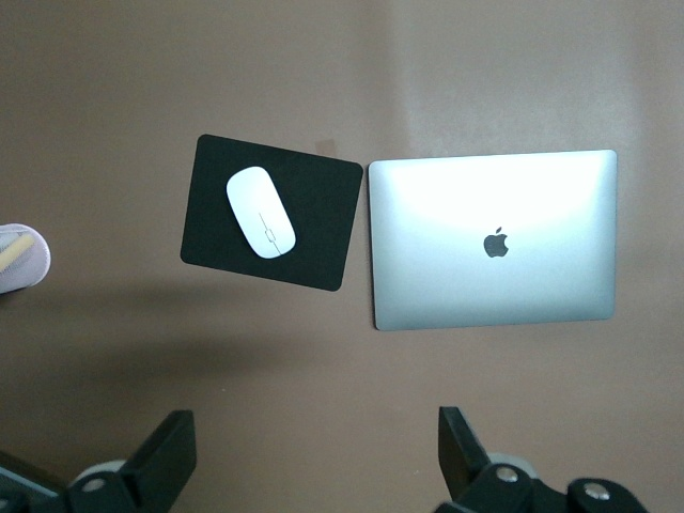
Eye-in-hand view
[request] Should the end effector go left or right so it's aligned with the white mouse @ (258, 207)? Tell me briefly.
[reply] To center on the white mouse @ (258, 207), the arm must translate left.
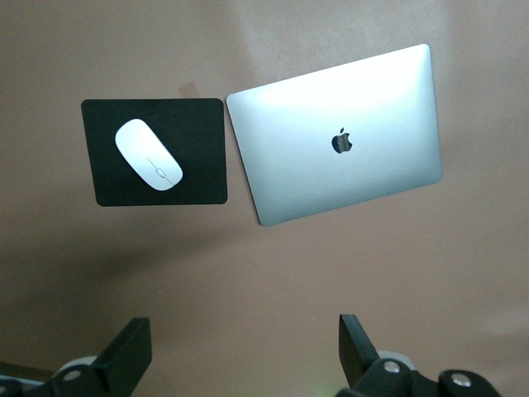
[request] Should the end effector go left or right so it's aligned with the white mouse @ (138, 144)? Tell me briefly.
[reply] To center on the white mouse @ (138, 144), the arm must translate left.
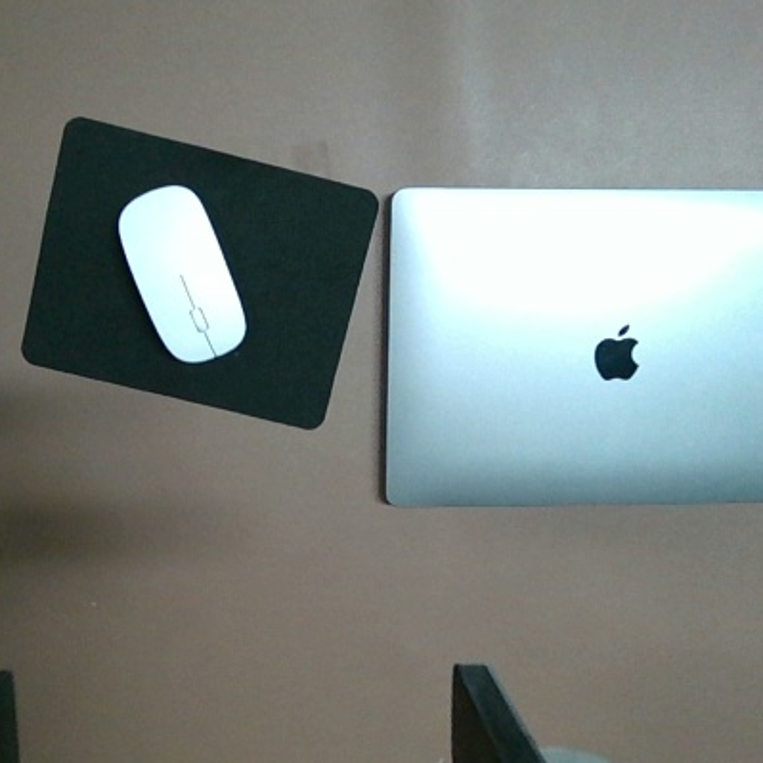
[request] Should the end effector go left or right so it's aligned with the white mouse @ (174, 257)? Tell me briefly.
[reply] To center on the white mouse @ (174, 257), the arm must translate left.
